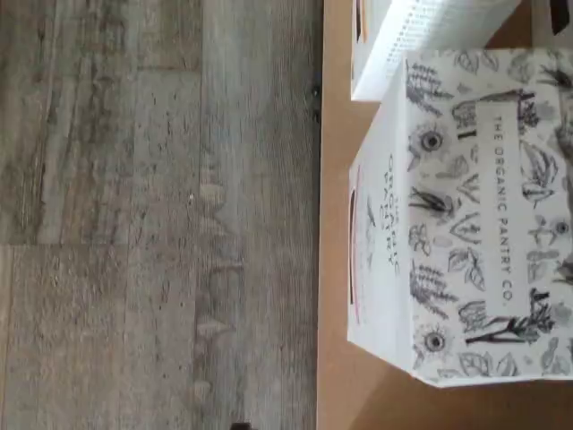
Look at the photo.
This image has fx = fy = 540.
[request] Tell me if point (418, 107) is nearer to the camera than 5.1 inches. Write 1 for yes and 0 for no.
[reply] 0
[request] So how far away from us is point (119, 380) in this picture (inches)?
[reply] 16.5 inches.
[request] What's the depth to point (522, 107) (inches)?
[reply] 7.7 inches.
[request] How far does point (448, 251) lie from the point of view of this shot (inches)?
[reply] 7.4 inches.
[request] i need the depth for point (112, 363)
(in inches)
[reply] 16.6 inches.
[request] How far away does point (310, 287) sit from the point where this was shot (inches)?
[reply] 17.3 inches.
